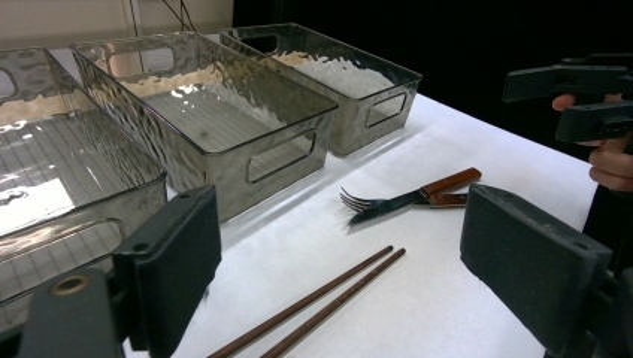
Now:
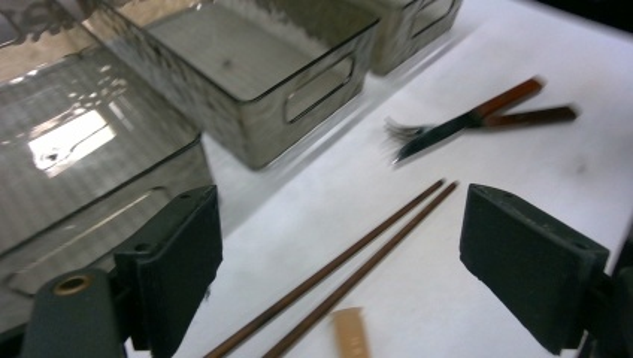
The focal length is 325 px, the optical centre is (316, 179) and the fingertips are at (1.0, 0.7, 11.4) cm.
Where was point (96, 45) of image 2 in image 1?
[86, 109]
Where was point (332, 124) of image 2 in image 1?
[292, 192]
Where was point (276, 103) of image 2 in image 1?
[241, 161]
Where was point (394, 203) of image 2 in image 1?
[345, 264]
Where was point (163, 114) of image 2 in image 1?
[133, 160]
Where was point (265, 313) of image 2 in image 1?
out of view
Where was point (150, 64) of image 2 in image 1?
[132, 124]
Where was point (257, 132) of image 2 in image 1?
[220, 186]
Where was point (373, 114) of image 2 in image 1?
[332, 186]
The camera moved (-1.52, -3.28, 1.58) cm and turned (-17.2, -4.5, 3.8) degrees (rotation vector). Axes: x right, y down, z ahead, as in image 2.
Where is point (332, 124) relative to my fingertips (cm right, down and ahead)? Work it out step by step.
Match in image 1: (292, 192)
Lens distortion: small
Corrected for the turn = (292, 192) rotated by (17.2, 4.5, -3.8) degrees = (315, 93)
Disparity in y = 93 − 124 = -31 px
Pixels from centre = 93 − 179 = -86 px
Depth = (focal length × move down − pixels from centre × move ahead) / disparity = (325 × (-3.28) − (-86) × 1.58) / (-31) = (-1066 − (-135.88)) / (-31) = -930.12 / (-31) = 30.0 cm
Right of the camera = (x − centre x) × depth / focal length = (332 − 316) × 30.0 / 325 = 1.5 cm
Down from the camera = (y − centre y) × depth / focal length = (124 − 179) × 30.0 / 325 = -5.1 cm
From the fingertips = (right, down, depth) − fingertips = (1.5, -5.1, 30.0) − (1.0, 0.7, 11.4) = (0.5, -5.8, 18.6) cm
Between the fingers? no
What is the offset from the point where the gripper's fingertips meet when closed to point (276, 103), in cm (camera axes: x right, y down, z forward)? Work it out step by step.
Match in image 1: (241, 161)
Lens distortion: small
Corrected for the turn = (241, 161) rotated by (17.2, 4.5, -3.8) degrees = (259, 64)
Disparity in y = 64 − 103 = -39 px
Pixels from centre = 64 − 179 = -115 px
Depth = (focal length × move down − pixels from centre × move ahead) / disparity = (325 × (-3.28) − (-115) × 1.58) / (-39) = (-1066 − (-181.7)) / (-39) = -884.3 / (-39) = 22.7 cm
Right of the camera = (x − centre x) × depth / focal length = (276 − 316) × 22.7 / 325 = -2.8 cm
Down from the camera = (y − centre y) × depth / focal length = (103 − 179) × 22.7 / 325 = -5.3 cm
From the fingertips = (right, down, depth) − fingertips = (-2.8, -5.3, 22.7) − (1.0, 0.7, 11.4) = (-3.8, -6.0, 11.3) cm
Between the fingers? no
